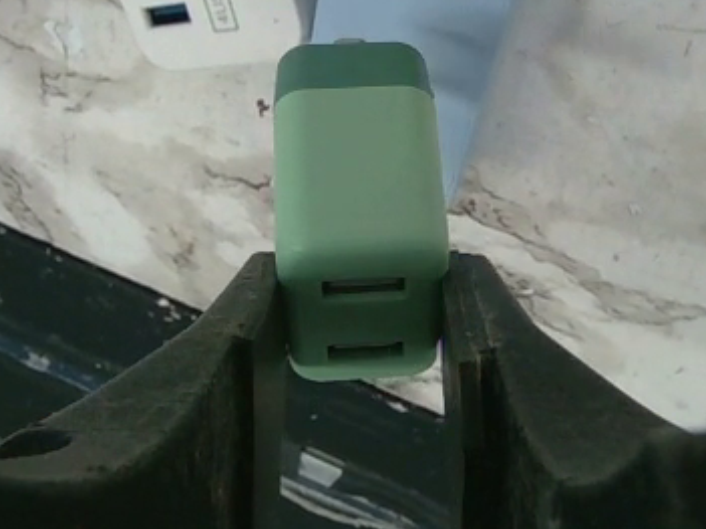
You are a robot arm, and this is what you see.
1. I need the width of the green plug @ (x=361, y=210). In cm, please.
2.5 centimetres
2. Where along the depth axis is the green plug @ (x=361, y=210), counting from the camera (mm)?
130 millimetres
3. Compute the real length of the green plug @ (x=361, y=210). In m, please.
0.055 metres
